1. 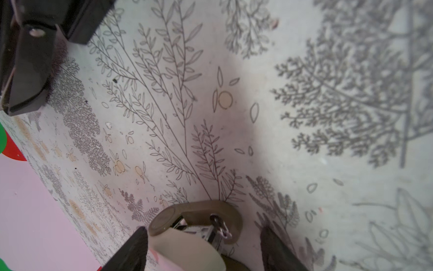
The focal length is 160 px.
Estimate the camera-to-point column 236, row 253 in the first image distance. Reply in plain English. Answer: It's about 115mm away.
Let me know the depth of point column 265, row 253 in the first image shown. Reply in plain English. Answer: Point column 265, row 253 in the first image shown sits about 86mm away.
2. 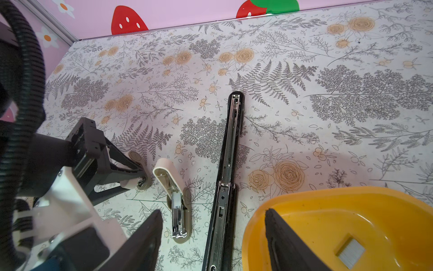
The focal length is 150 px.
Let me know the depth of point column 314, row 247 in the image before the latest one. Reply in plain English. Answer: Estimated at 85mm.
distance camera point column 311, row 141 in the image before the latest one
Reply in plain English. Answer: The depth is 68mm.
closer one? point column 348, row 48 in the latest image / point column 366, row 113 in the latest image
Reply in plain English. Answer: Point column 366, row 113 in the latest image is the nearer one.
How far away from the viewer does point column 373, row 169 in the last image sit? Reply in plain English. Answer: About 190mm from the camera.
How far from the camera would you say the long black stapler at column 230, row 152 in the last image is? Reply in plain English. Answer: About 215mm.
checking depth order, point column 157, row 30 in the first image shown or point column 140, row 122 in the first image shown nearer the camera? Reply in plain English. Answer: I'd say point column 157, row 30 in the first image shown.
